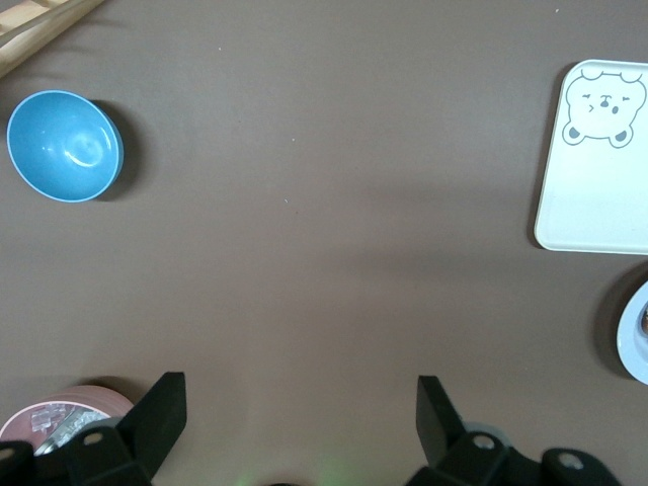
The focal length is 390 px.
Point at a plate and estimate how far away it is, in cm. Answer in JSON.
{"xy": [592, 210], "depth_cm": 58.5}
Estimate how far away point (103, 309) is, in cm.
59.2
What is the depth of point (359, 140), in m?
0.548
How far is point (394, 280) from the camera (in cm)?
60.1
